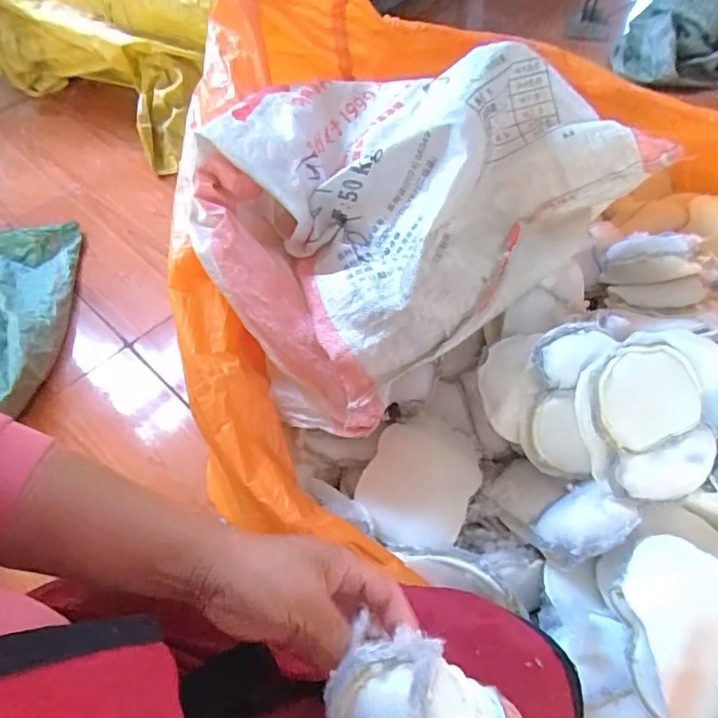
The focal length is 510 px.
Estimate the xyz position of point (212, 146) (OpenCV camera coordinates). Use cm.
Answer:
(-17.1, -24.8, 59.2)

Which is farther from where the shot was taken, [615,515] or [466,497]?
[466,497]

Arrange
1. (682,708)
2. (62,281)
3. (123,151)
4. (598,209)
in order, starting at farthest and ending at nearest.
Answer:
1. (123,151)
2. (62,281)
3. (598,209)
4. (682,708)

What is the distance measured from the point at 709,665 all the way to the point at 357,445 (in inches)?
17.33

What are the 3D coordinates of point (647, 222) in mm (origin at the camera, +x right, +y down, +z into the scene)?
(562, -266, 987)

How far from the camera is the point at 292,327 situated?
62.4 centimetres

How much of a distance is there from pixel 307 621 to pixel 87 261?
1.20m

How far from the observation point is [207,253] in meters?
0.61

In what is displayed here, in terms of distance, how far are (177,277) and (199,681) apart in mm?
461

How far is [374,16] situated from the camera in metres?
0.82

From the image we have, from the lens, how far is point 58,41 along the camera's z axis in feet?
4.35

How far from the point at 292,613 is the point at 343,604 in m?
0.05

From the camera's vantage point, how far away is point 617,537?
1.800ft

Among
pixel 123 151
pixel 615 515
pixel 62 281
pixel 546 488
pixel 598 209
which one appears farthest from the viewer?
pixel 123 151

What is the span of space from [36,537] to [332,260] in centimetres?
45.0

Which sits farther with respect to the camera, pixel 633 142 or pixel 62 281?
pixel 62 281

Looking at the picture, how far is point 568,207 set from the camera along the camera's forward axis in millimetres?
713

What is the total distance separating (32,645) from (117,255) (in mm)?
1225

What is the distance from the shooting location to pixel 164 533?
12.49 inches

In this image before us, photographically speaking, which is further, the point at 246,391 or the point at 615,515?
the point at 246,391

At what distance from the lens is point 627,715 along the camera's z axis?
490 mm

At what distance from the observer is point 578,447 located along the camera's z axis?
1.885ft

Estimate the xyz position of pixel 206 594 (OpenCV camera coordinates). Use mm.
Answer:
(-95, 147, 316)
